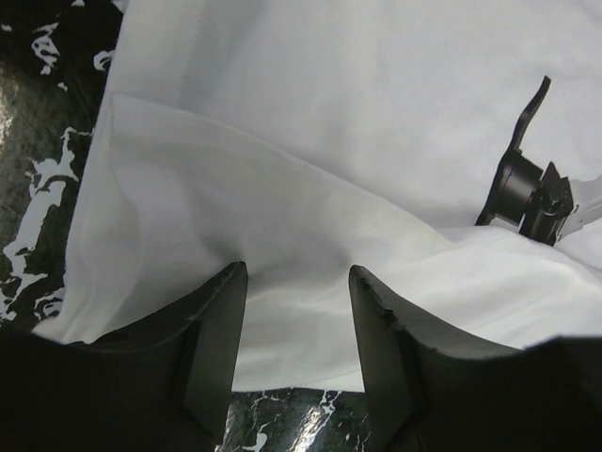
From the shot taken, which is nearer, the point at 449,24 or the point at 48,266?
the point at 48,266

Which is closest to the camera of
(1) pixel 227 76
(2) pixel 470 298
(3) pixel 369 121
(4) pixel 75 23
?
(4) pixel 75 23

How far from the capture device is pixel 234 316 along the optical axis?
126 mm

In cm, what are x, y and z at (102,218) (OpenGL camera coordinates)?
(-6.7, 0.4, -12.2)

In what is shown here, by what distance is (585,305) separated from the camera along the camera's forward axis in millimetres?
289

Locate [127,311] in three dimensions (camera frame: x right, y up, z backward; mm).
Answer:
(-64, -30, -133)

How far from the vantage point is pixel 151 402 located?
2.40 inches

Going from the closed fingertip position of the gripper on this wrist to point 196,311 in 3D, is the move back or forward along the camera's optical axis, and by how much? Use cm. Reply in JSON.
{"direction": "back", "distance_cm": 5.4}

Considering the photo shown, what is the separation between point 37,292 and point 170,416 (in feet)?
0.28

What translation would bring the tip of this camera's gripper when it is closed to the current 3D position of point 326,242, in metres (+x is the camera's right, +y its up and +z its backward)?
(0.013, 0.014, -0.013)

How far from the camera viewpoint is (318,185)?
0.501 feet

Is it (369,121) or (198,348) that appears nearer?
(198,348)

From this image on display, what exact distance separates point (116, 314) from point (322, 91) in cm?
11.4

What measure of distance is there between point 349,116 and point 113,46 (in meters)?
0.09

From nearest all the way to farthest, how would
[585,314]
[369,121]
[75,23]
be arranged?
[75,23]
[369,121]
[585,314]

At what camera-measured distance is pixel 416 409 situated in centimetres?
6.6

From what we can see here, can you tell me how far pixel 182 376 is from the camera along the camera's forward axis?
0.244 ft

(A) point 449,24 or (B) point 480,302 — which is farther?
(B) point 480,302

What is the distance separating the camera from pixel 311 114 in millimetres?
144

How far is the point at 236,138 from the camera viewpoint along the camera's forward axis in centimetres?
13.3

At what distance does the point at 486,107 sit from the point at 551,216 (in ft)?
0.38

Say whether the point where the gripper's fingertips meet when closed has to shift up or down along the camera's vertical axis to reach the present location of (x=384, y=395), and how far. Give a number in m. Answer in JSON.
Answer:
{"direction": "down", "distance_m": 0.023}

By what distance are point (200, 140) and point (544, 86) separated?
199 millimetres

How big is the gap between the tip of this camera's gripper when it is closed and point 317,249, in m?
0.02

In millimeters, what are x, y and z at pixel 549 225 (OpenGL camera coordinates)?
(176, 3, -259)

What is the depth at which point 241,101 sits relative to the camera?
0.13m

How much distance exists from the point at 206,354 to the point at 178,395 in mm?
19
